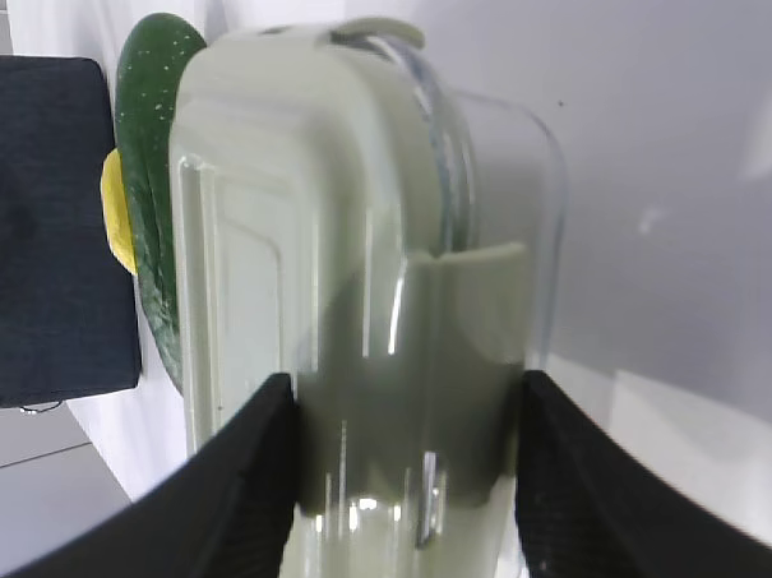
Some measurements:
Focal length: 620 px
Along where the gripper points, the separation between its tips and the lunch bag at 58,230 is 29.5 centimeters.
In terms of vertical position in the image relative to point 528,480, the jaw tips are further up.
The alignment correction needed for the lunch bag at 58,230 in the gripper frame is 22.0 centimeters to the left and 6.5 centimeters down.
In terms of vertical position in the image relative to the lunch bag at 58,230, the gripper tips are further down.
